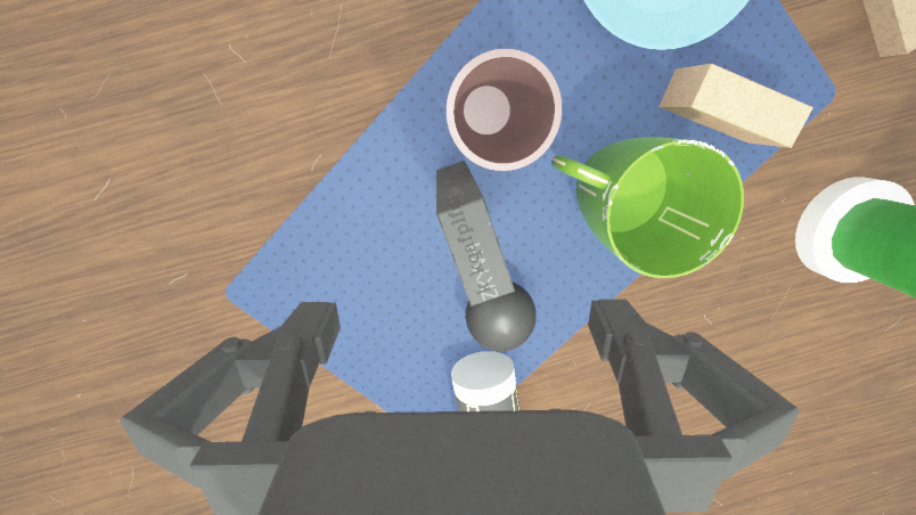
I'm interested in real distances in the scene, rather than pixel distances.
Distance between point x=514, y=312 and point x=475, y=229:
0.134 m
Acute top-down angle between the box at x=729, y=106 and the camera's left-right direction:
19 degrees
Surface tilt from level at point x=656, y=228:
81 degrees
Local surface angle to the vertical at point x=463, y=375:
0 degrees
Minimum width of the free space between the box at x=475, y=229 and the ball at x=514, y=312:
0.044 m
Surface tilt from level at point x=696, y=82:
89 degrees
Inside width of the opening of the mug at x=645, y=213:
0.084 m
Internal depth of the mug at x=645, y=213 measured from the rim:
0.080 m
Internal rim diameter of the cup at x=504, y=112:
0.056 m
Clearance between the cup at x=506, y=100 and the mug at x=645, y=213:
0.021 m
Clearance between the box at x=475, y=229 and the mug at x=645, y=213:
0.055 m
